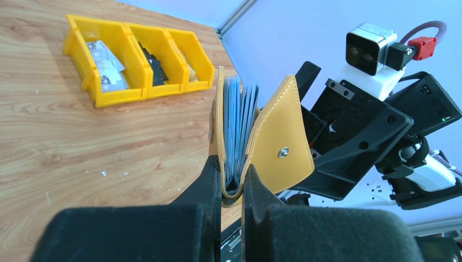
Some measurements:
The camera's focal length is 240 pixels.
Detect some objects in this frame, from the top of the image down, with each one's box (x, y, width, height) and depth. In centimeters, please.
- yellow plastic bin: [63, 15, 87, 92]; 54.5 cm
- yellow plastic bin: [125, 23, 64, 75]; 64.5 cm
- yellow plastic bin: [167, 28, 47, 64]; 73.8 cm
- black plastic part: [138, 42, 30, 44]; 62.0 cm

